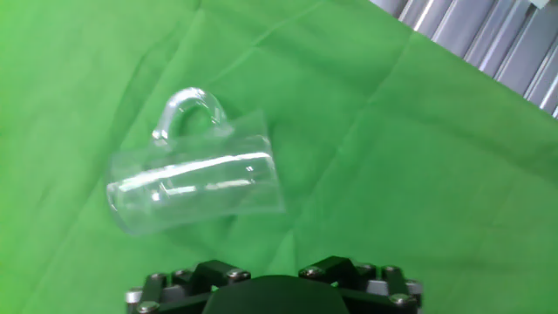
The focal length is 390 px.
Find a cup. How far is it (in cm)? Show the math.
Position in the image: (196, 178)
Endpoints: (177, 93), (198, 220)
Span in the image = √((198 - 177)² + (220 - 93)²) = 129 px
Actual span ≈ 11.7 cm
Depth = focal length × actual span / span in the image = 390 × 11.7 / 129 = 35.4 cm
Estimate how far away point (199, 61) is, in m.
0.353
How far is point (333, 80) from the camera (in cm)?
37.1
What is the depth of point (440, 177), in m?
0.395
